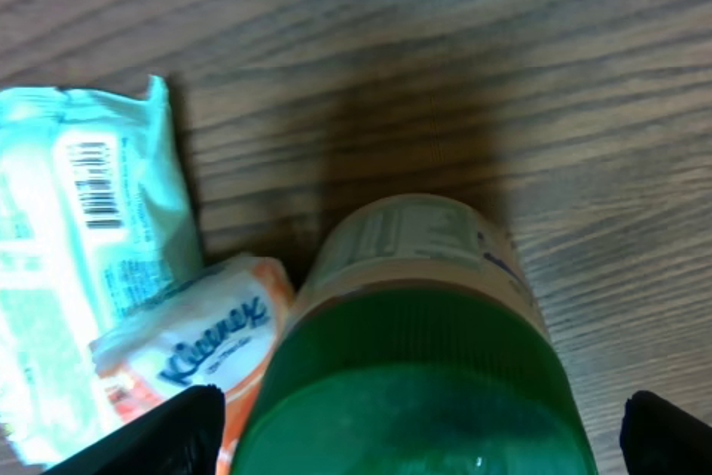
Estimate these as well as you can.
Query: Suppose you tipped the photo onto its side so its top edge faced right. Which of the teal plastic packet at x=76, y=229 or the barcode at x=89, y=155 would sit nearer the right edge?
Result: the barcode
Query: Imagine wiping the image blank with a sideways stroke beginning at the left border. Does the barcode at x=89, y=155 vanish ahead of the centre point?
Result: yes
